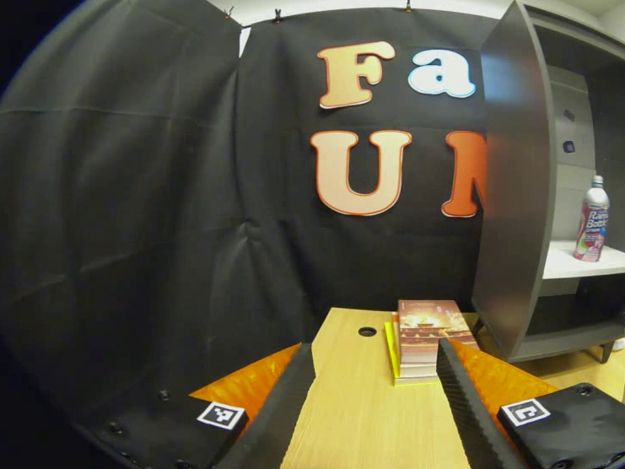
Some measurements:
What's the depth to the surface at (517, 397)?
0.063 m
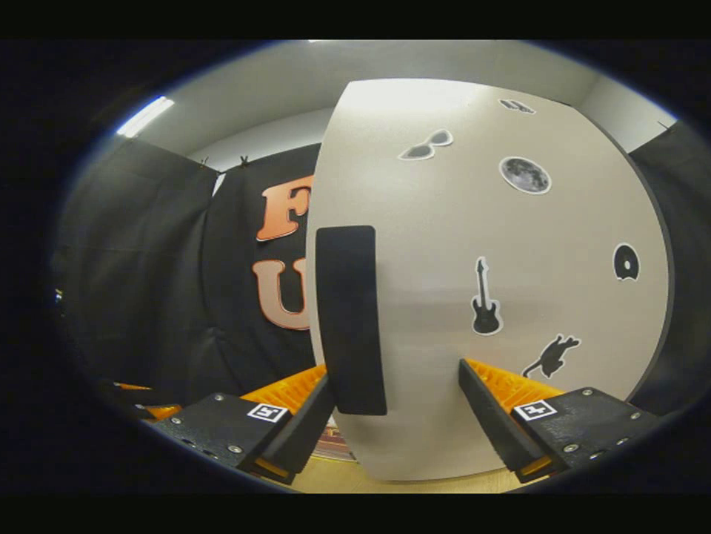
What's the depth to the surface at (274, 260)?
0.960 m
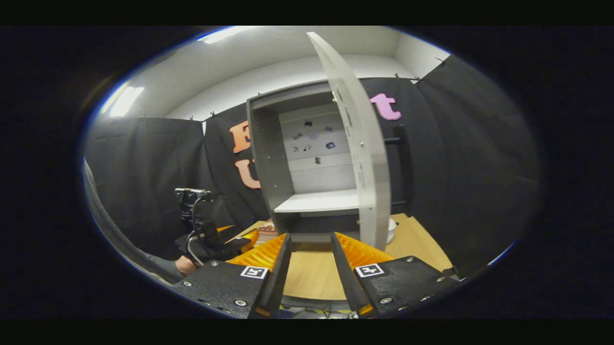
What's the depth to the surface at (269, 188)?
0.722 m
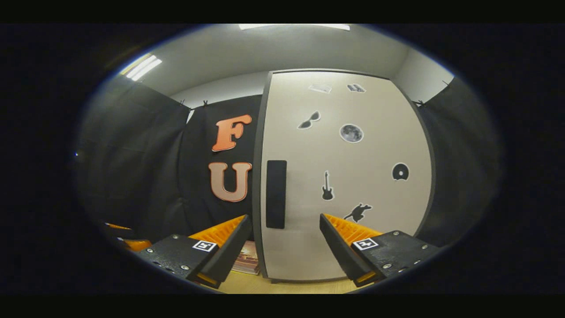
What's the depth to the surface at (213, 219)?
0.908 m
